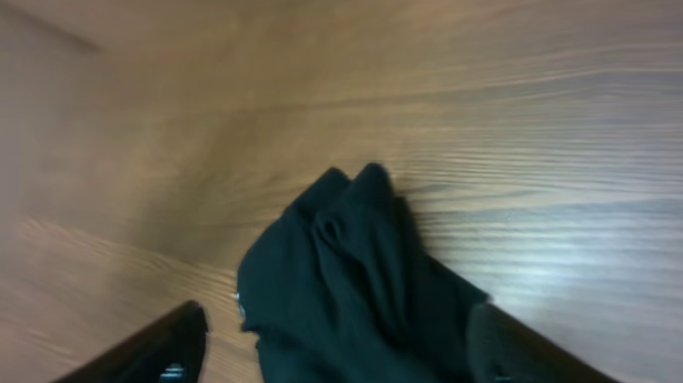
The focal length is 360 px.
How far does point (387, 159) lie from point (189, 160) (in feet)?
0.976

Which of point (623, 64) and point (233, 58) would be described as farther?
point (233, 58)

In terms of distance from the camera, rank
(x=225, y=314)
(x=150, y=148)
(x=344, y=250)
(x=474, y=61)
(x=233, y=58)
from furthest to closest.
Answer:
(x=150, y=148), (x=233, y=58), (x=225, y=314), (x=474, y=61), (x=344, y=250)

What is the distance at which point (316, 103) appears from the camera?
420 millimetres

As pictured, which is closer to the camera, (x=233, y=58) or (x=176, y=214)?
(x=176, y=214)

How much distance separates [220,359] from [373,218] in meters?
0.263

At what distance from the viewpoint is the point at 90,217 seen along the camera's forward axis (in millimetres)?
586

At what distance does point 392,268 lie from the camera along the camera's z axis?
0.230 m

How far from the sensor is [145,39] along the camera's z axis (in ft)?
2.196

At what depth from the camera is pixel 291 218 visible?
281mm

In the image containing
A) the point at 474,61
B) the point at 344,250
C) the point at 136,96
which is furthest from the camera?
the point at 136,96

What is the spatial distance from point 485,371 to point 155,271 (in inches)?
18.98

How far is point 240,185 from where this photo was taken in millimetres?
441

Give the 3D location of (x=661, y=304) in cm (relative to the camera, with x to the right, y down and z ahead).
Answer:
(20.5, 7.3, 23.3)

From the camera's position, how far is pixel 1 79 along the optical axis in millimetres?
679

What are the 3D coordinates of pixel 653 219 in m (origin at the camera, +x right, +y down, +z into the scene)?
(0.213, 0.019, 0.246)

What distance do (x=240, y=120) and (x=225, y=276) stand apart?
0.663 ft

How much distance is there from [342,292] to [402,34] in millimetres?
292

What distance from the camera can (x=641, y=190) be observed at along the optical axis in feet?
0.831

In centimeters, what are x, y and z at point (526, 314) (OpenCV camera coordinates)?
(13.6, 9.1, 26.6)

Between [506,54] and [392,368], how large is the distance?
0.927 feet

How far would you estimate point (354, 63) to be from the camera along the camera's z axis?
16.11 inches

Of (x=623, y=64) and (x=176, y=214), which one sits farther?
(x=176, y=214)
